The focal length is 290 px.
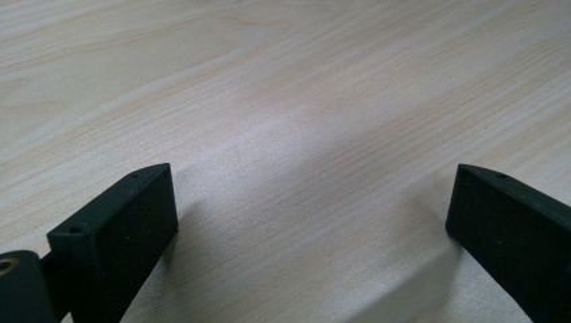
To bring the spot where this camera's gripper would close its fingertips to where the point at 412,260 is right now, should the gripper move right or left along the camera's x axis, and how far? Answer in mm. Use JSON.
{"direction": "right", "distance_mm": 38}

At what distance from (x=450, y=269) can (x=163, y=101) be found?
0.472 ft

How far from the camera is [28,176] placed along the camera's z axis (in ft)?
0.403

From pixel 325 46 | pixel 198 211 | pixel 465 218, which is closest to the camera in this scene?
pixel 465 218

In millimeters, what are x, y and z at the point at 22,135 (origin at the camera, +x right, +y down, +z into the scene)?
(-120, -12, 132)

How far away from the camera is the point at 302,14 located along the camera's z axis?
6.82 inches

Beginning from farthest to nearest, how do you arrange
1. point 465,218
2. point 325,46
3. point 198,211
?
point 325,46 > point 198,211 > point 465,218

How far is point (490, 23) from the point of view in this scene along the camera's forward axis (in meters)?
0.170

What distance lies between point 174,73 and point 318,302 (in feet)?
0.416

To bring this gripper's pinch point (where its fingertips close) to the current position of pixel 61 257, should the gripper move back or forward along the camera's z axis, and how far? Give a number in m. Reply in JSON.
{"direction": "back", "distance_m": 0.053}

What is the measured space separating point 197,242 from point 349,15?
0.151 metres

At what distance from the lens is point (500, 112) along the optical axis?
5.56 inches

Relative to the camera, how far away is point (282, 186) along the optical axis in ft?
0.403

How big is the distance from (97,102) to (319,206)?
11.8 cm

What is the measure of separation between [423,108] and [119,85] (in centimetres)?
15.2

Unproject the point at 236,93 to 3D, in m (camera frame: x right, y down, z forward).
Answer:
(-0.024, -0.034, 0.145)

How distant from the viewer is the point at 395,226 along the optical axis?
4.55 inches

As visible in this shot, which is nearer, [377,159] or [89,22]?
[377,159]

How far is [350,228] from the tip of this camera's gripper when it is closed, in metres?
0.025

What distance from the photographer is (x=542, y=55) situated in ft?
0.517

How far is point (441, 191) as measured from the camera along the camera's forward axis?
12.3 centimetres

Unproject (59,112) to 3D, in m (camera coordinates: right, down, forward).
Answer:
(-0.108, -0.024, 0.138)

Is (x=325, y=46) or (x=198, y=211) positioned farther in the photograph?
(x=325, y=46)

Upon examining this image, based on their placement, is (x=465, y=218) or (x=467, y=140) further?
(x=467, y=140)

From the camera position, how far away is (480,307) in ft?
0.337

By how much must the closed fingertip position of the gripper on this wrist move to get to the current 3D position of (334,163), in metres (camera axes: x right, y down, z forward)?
(0.012, -0.007, 0.015)

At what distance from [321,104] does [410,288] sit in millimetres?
87
